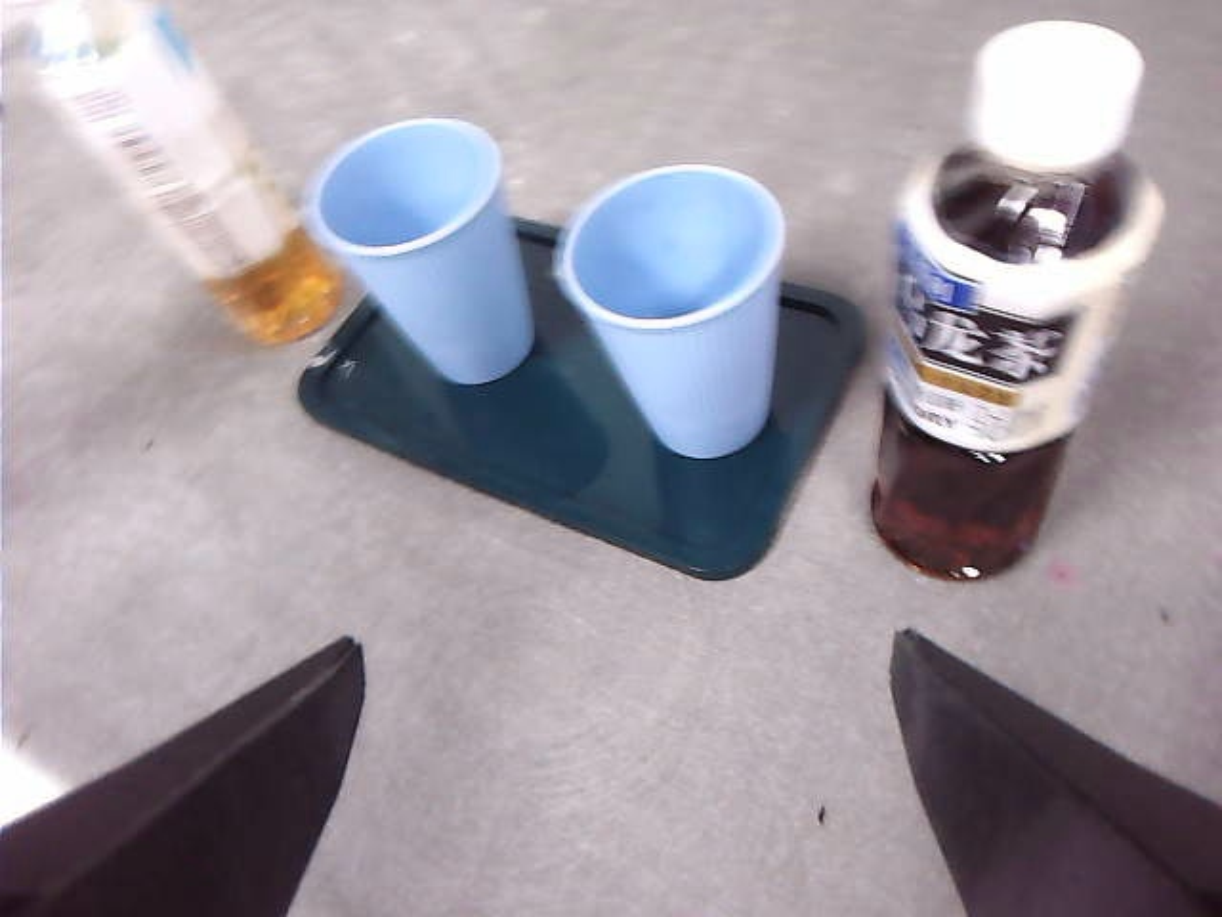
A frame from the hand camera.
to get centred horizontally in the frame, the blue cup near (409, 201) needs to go right.
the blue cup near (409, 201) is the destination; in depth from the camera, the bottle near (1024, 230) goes farther
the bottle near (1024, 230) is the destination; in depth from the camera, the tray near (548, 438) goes closer
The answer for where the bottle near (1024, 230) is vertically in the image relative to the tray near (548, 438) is up.
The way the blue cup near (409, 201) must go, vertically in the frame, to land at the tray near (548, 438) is down.
